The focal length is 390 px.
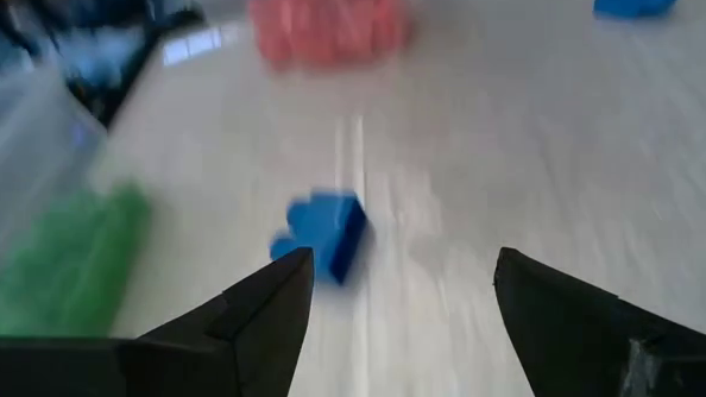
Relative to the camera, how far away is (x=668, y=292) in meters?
0.208

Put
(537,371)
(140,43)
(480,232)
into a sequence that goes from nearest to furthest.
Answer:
1. (537,371)
2. (480,232)
3. (140,43)

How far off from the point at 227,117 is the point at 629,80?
1.288 ft

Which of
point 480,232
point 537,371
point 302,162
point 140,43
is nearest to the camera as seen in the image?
point 537,371

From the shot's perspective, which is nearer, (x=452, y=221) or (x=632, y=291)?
(x=632, y=291)

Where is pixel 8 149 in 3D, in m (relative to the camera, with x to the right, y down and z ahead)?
(-0.352, -0.050, 0.394)

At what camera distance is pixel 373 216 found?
0.300 meters

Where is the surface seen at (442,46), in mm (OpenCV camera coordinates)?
(93, -157, 397)

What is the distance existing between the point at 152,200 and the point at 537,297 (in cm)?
40.4

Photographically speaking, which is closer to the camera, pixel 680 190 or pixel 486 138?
pixel 680 190

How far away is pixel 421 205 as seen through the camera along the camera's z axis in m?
0.293

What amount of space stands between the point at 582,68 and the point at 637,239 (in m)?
0.164

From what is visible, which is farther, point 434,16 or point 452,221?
point 434,16

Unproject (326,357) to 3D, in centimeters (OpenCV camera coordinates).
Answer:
(-1.7, 10.3, 24.8)

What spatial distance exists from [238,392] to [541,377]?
0.062 meters

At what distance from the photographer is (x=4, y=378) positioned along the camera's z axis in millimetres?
37

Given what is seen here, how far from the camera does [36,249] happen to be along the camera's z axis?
306mm

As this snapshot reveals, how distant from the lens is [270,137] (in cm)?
40.0

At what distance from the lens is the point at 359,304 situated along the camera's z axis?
0.262 metres

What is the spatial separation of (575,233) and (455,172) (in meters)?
0.094

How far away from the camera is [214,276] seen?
12.43 inches

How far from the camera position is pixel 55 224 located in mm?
330

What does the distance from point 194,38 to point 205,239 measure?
1.326 ft
